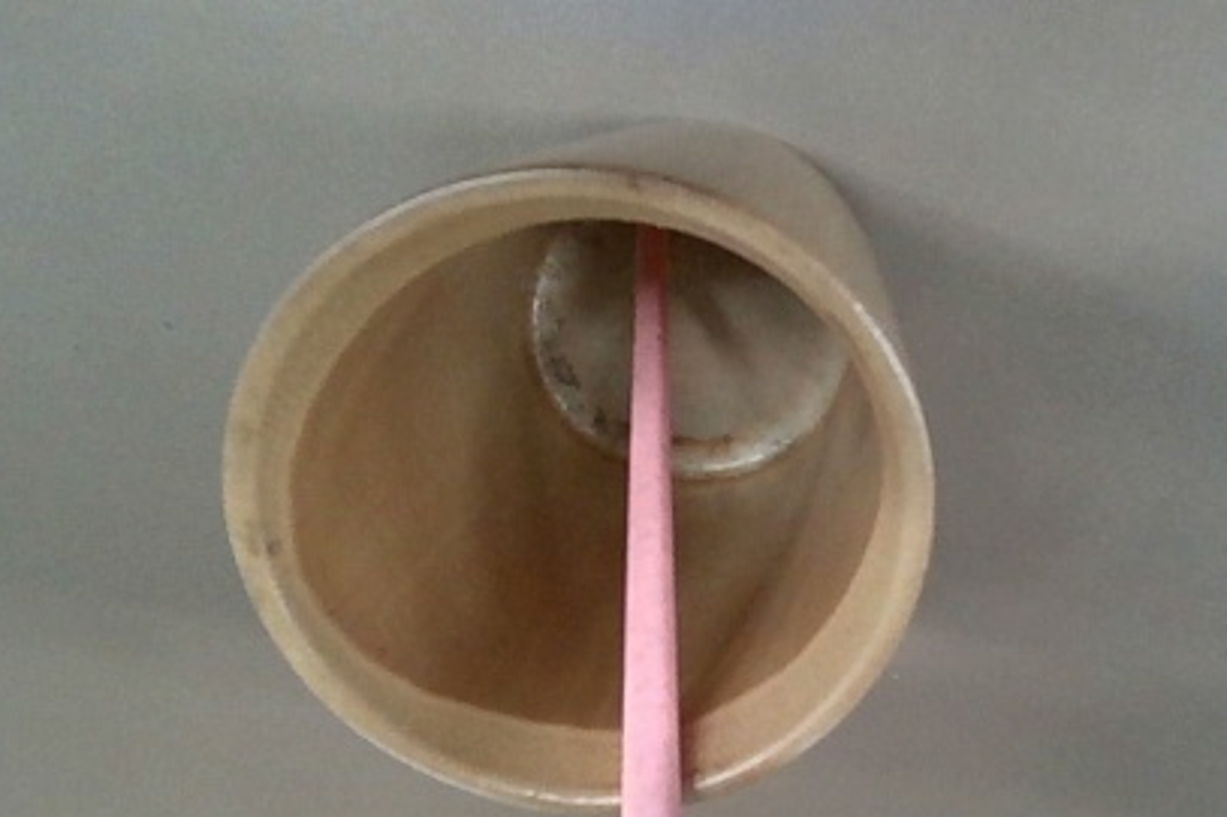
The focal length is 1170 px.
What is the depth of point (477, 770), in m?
0.151
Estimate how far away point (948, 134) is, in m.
0.237
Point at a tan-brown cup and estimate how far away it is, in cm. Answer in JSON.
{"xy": [426, 417], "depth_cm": 18.3}
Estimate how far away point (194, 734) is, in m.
0.297
